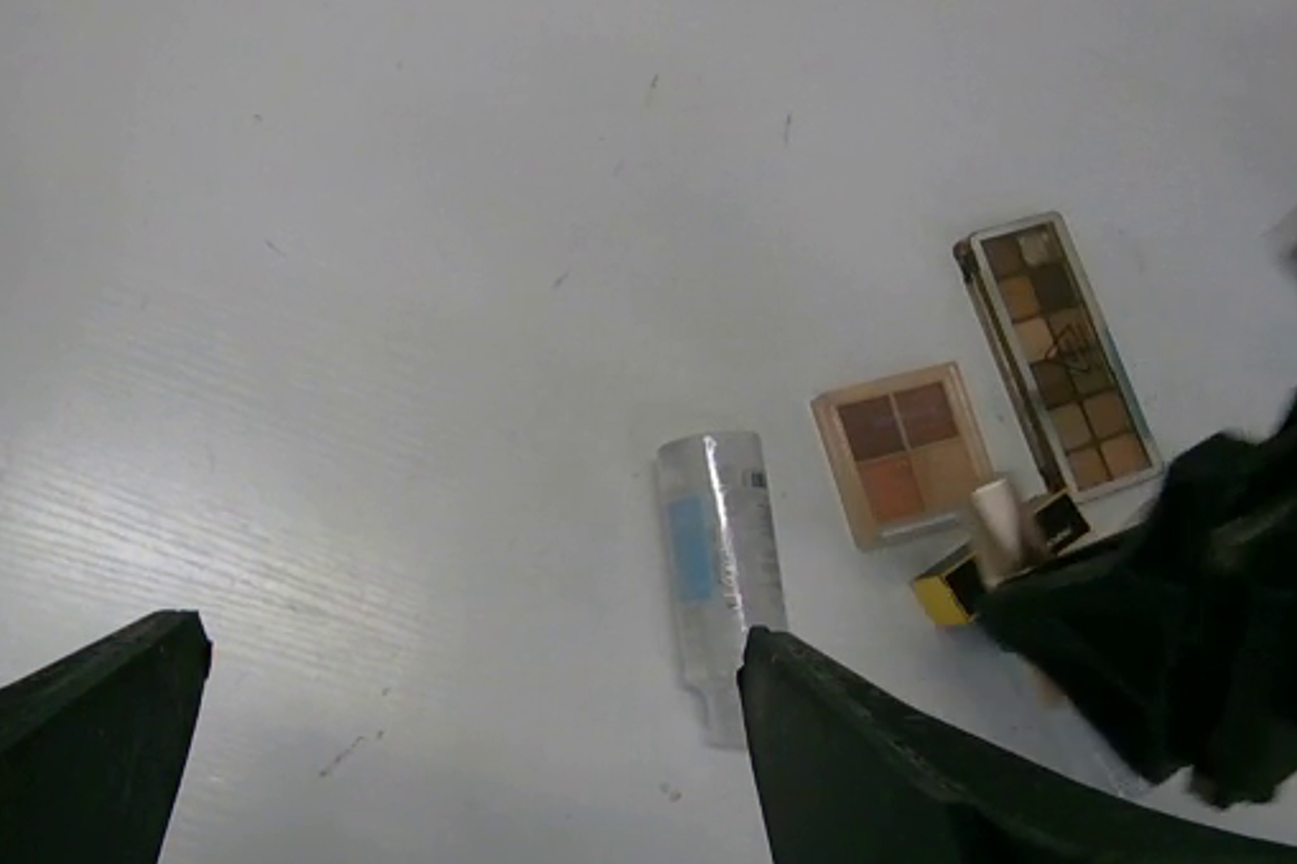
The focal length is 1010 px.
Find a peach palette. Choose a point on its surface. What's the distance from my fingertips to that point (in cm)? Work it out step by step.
Where the fingertips would meet: pixel (466, 644), depth: about 14.9 cm
Peach palette: pixel (918, 449), depth: about 42.5 cm
Ahead = object depth - fingertip depth = 42.5 - 14.9 = 27.6 cm
Right of the fingertips: about 18.2 cm
Down from the fingertips: about -5.2 cm
Total distance = sqrt(ahead^2 + right^2 + down^2) = sqrt(27.6^2 + 18.2^2 + (-5.2)^2) = 33.5 cm
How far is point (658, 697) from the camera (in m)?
0.396
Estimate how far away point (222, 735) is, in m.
0.368
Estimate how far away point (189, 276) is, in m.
0.393
